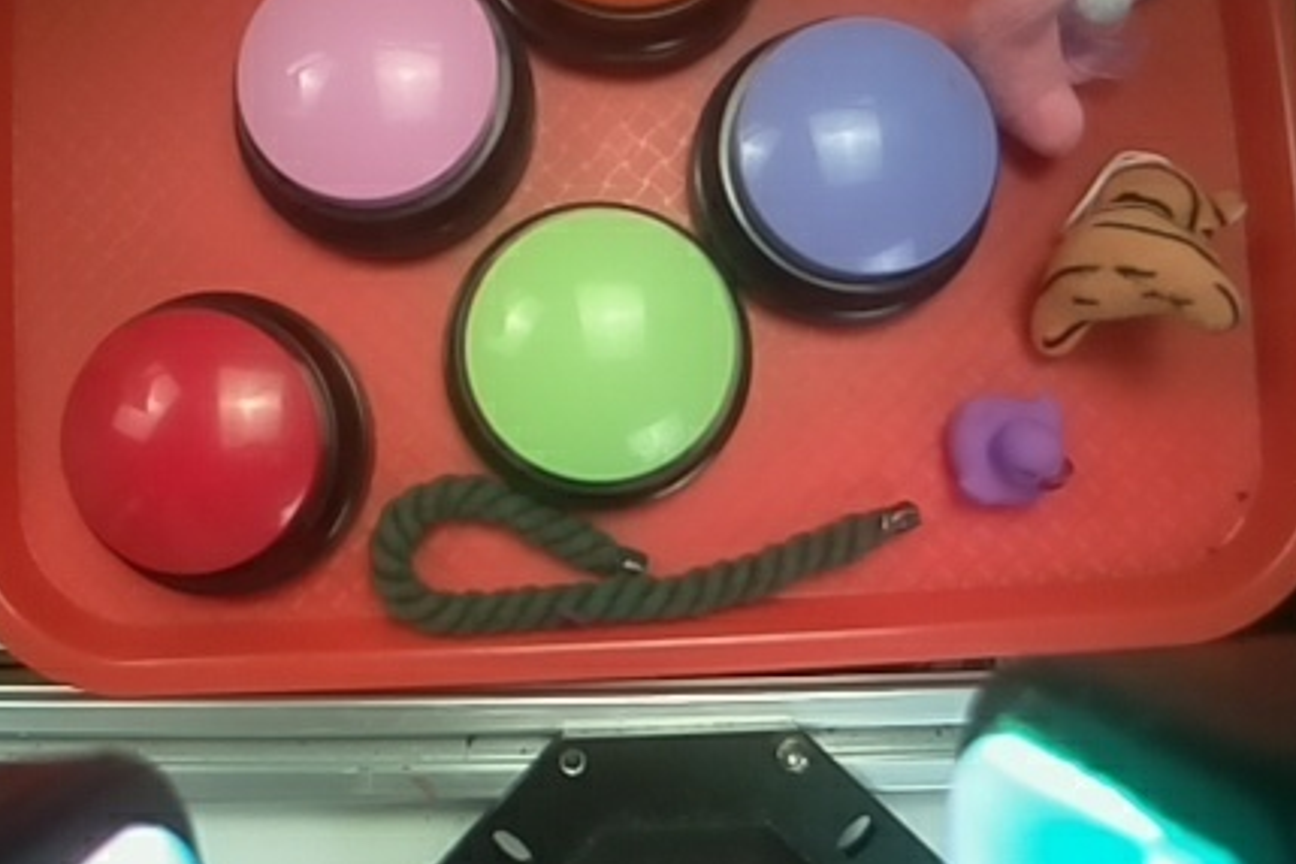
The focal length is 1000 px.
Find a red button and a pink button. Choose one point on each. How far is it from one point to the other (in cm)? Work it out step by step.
Red button: at (191, 433), depth ~ 25.9 cm
Pink button: at (370, 77), depth ~ 26.4 cm
Gap in the image plane ~ 10.6 cm
Depth gap = 26.4 - 25.9 = 0.5 cm
Distance = sqrt(gap in the image plane**2 + depth gap**2) = sqrt(10.6**2 + 0.5**2) = 10.6 cm
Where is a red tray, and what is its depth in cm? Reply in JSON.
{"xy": [7, 270], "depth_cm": 29.0}
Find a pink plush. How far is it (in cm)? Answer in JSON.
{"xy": [1049, 25], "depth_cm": 26.8}
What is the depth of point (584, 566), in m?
0.29
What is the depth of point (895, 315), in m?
0.29
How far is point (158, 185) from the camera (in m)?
0.29
